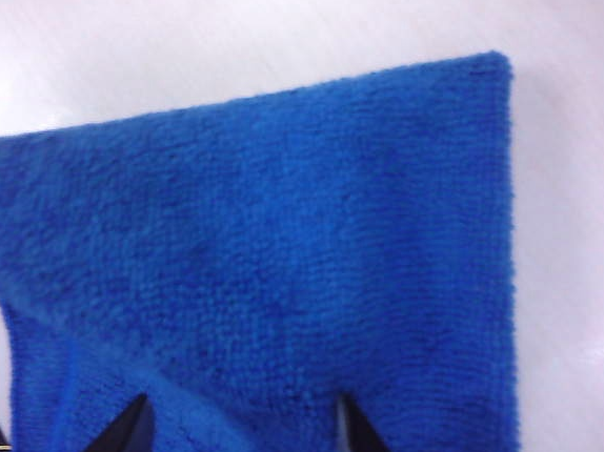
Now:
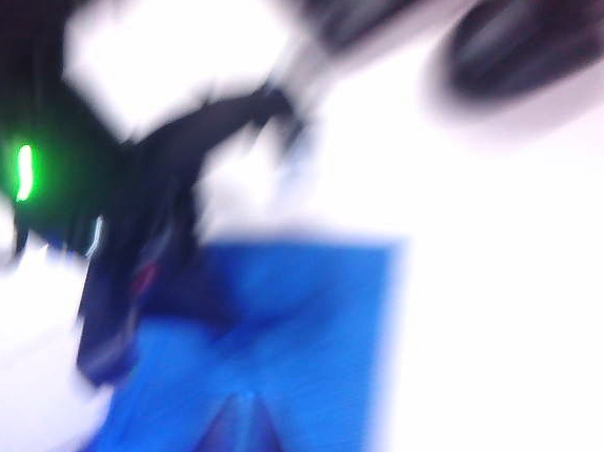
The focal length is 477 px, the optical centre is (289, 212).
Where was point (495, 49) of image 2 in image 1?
out of view
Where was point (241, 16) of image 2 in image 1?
out of view
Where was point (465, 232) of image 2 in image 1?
out of view
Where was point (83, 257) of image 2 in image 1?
moved
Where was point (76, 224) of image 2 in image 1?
moved
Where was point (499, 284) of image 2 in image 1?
out of view
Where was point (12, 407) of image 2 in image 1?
out of view
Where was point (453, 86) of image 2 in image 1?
out of view
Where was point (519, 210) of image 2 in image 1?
out of view
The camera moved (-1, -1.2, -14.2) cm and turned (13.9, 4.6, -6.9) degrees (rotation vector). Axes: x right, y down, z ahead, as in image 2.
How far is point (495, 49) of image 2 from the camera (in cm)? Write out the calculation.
Match in image 1: out of view, so can't triangulate
Depth by eye ~ 25.4 cm
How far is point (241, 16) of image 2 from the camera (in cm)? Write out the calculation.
Match in image 1: out of view, so can't triangulate
Depth by eye ~ 31.7 cm
